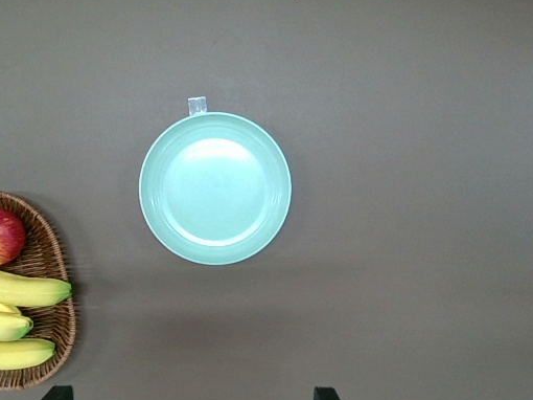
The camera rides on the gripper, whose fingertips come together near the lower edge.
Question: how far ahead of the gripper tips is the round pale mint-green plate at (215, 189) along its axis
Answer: 15.4 inches

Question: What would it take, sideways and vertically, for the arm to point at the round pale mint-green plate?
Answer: Right: 0.1 inches, then up: 3.9 inches

